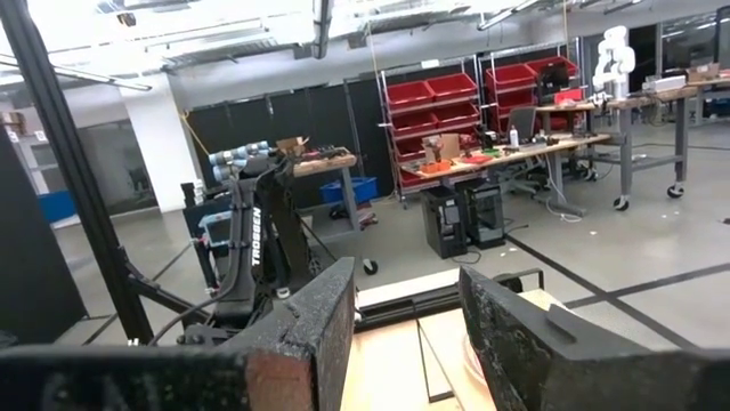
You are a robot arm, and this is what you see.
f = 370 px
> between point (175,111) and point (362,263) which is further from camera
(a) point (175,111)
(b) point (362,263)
a
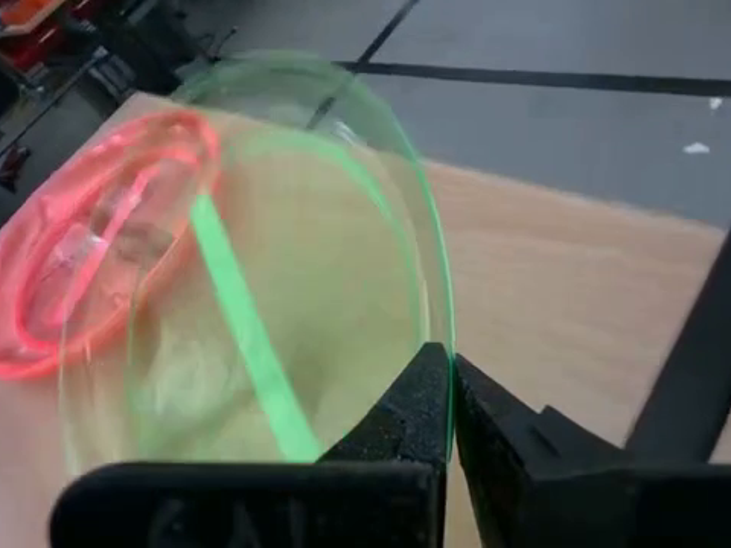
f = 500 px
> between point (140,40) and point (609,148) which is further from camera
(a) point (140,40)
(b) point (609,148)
a
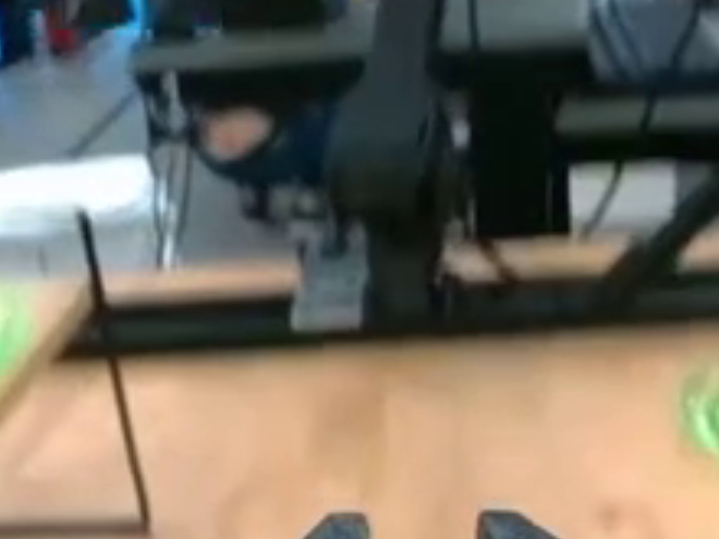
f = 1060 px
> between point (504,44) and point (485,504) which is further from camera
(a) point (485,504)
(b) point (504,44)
b
